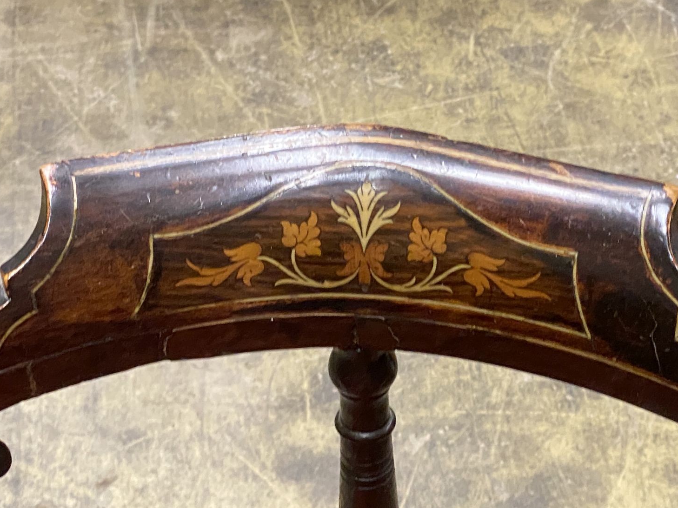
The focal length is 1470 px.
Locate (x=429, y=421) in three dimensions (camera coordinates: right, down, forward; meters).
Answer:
(0.11, 0.20, 1.78)

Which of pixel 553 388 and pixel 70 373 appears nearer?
pixel 70 373

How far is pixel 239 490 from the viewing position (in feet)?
5.68

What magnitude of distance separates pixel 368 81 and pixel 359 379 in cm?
146

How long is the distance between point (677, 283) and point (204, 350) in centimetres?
23

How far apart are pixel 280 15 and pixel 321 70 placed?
162 millimetres

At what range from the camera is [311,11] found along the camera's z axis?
2371mm

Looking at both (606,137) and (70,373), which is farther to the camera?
(606,137)

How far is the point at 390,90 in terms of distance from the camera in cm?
222

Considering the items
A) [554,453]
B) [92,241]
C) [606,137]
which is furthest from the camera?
[606,137]

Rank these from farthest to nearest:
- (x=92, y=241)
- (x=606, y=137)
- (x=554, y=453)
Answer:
1. (x=606, y=137)
2. (x=554, y=453)
3. (x=92, y=241)

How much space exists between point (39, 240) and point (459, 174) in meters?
0.19

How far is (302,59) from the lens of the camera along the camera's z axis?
7.49ft

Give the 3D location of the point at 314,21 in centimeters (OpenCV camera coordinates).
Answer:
(-4, -37, 235)

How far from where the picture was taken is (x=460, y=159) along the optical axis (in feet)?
2.17

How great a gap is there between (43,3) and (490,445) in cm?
112

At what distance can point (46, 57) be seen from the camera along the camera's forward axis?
7.56ft

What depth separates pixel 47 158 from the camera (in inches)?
84.4

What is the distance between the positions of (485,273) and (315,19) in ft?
5.69

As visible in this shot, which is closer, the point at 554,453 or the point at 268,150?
the point at 268,150

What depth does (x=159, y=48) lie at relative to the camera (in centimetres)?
231

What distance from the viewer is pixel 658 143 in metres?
2.13

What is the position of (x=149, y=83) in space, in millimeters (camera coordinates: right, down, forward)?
(-287, -260, 2254)
